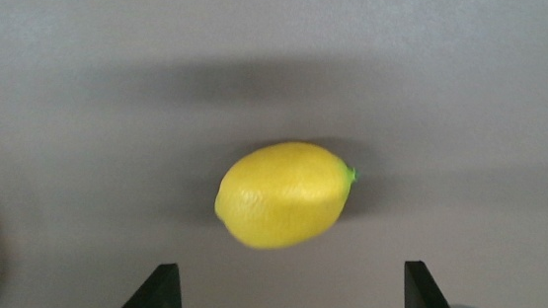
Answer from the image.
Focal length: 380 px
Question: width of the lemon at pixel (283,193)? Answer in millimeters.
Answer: 73 millimeters

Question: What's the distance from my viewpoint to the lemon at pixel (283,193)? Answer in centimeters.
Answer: 22.3 centimeters

